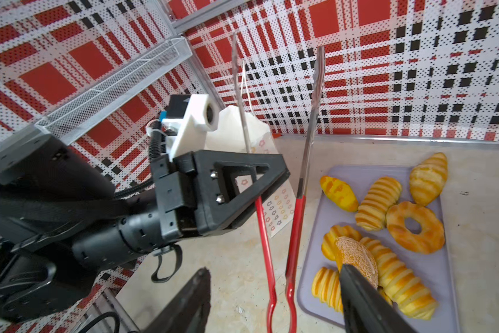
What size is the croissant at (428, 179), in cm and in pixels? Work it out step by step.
True span ~ 8.9 cm
Edges: (427, 205), (429, 163)
Apparent span = sqrt((429 - 427)**2 + (205 - 163)**2) = 42 px
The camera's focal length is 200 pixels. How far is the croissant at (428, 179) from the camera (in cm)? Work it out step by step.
Distance = focal length * true span / apparent span = 200 * 8.9 / 42 = 42.4 cm
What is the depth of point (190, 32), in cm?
70.0
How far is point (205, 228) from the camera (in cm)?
15.8
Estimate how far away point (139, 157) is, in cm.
67.6
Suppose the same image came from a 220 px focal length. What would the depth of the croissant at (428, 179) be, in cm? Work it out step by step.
Distance = focal length * true span / apparent span = 220 * 8.9 / 42 = 46.6 cm
